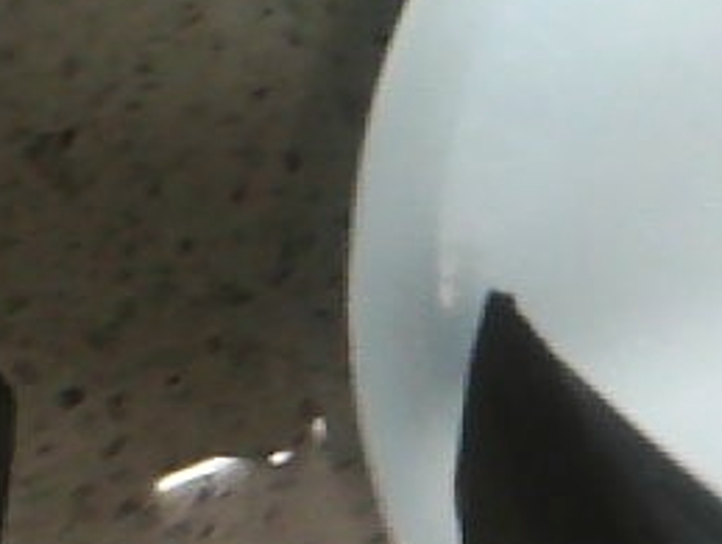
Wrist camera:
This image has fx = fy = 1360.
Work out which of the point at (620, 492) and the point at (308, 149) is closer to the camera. The point at (620, 492), I think.
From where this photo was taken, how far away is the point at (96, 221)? Its depth is about 0.178 metres.
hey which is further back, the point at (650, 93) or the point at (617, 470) The point at (650, 93) sits farther back.
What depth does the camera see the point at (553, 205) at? Close to 0.188 metres.
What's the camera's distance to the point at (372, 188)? About 0.171 metres from the camera.
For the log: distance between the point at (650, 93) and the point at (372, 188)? Straight line: 0.043 metres.
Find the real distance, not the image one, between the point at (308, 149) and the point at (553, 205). The distance is about 0.034 metres.
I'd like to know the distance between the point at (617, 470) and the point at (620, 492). 0.003 metres
